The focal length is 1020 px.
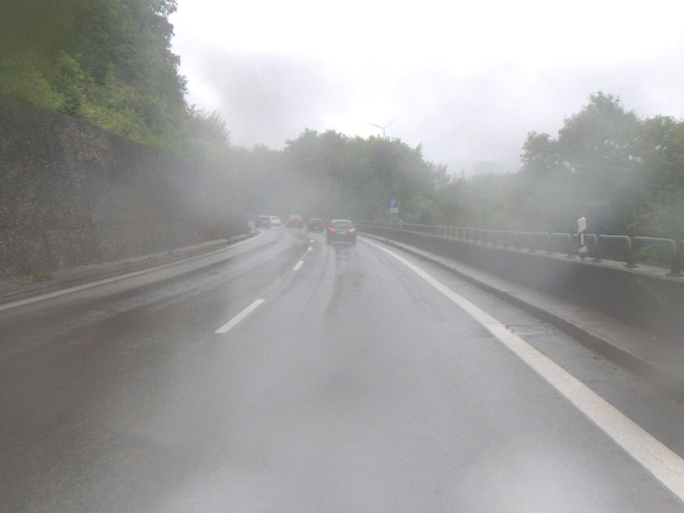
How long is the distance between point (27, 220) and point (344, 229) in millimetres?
37961

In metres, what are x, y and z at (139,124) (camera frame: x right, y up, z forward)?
(-11.16, 6.95, 56.73)

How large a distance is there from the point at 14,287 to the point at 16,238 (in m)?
2.29

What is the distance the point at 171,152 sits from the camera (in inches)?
2032

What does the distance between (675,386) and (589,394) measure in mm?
776

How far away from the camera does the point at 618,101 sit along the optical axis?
61.3m

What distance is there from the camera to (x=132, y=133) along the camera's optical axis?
4802cm

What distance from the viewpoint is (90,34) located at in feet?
254

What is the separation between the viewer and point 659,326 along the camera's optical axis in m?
12.1

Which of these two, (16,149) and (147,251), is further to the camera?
(147,251)

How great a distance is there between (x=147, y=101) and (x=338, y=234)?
48.7 feet

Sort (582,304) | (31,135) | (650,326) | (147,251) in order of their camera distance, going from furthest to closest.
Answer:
1. (147,251)
2. (31,135)
3. (582,304)
4. (650,326)

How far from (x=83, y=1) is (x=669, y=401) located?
68205 mm

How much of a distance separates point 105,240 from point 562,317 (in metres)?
19.1

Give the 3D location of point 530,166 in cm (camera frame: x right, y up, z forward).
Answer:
(1180, 539, 6303)

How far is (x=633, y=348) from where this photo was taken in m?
10.7

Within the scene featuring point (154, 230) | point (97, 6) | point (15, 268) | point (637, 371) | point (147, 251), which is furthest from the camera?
point (97, 6)

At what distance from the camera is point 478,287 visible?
23794mm

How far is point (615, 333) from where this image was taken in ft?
40.1

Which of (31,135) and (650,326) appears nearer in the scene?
(650,326)

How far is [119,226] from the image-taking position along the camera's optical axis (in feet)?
108

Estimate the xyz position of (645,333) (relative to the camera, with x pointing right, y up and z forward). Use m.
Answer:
(3.66, -0.89, 12.12)
